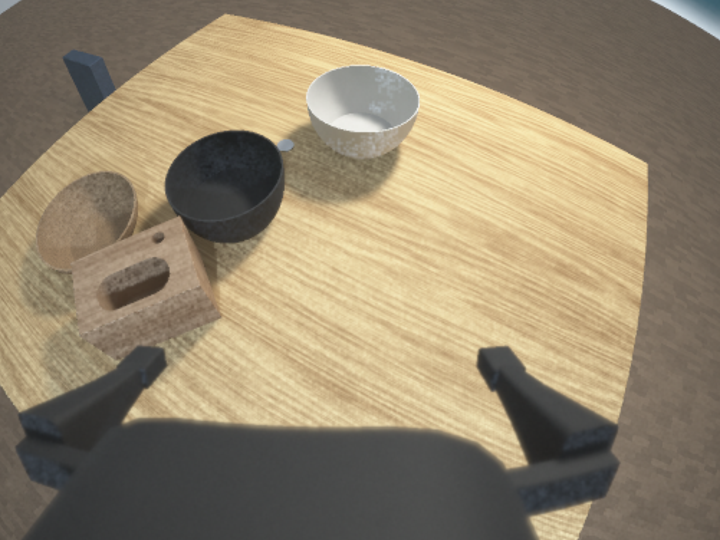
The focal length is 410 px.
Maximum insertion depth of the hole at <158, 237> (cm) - 0.8 centimetres
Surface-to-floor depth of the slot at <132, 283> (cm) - 4.3 centimetres
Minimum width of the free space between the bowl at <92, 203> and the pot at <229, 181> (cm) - 3.5 centimetres
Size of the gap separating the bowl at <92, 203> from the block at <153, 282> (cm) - 0.9 centimetres
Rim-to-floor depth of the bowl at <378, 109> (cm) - 5.5 centimetres
